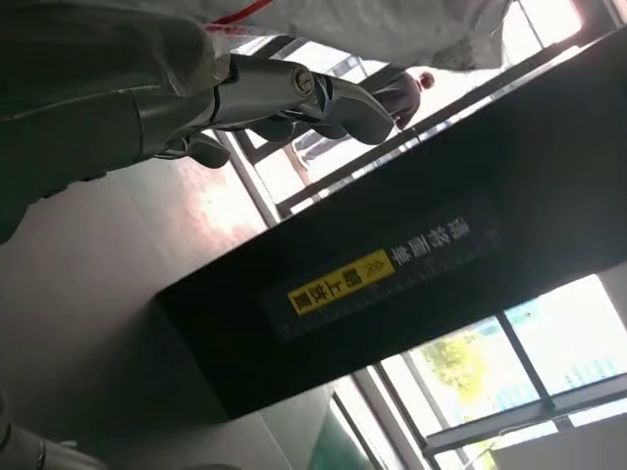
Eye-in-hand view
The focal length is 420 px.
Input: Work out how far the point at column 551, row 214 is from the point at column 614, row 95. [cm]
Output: 9.0cm
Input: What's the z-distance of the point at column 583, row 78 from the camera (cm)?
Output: 31.0cm
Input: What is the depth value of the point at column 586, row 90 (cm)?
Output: 31.1cm
